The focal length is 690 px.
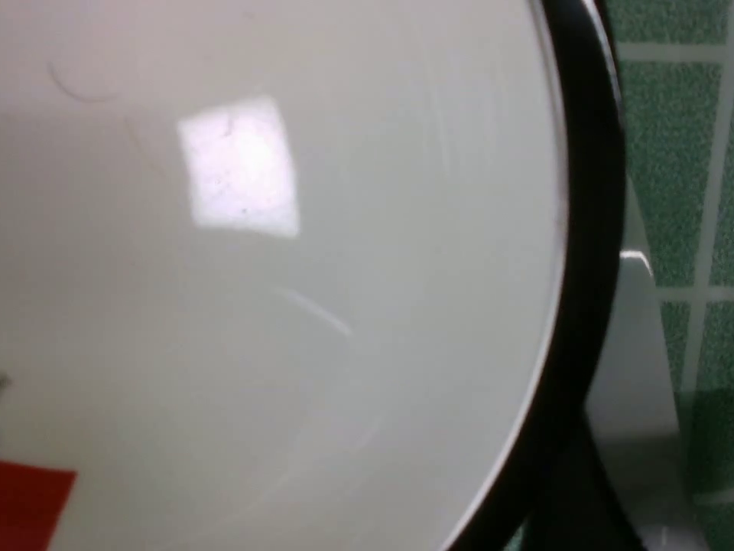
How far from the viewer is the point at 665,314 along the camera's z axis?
11.0cm

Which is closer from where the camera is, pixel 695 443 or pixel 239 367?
pixel 239 367

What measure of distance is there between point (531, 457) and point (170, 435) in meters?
0.051

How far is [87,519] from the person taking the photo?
0.092 metres

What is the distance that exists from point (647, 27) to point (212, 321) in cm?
7.4

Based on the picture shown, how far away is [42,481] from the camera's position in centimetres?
9.4

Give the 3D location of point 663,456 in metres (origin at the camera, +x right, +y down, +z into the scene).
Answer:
(0.050, 0.031, 0.114)

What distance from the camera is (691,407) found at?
0.114 metres

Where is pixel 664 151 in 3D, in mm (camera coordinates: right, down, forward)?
(45, -19, 103)

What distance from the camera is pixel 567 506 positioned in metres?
0.087

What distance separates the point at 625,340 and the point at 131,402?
76 mm

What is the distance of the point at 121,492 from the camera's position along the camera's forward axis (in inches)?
3.67

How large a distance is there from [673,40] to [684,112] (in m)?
0.010

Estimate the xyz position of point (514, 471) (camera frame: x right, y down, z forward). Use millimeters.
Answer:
(15, 20, 69)

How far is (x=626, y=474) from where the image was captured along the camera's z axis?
11.5cm

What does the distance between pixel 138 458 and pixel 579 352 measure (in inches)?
2.42

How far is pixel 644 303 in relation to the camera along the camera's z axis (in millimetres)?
108

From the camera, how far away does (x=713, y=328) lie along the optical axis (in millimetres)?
111

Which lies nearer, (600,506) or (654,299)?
(600,506)
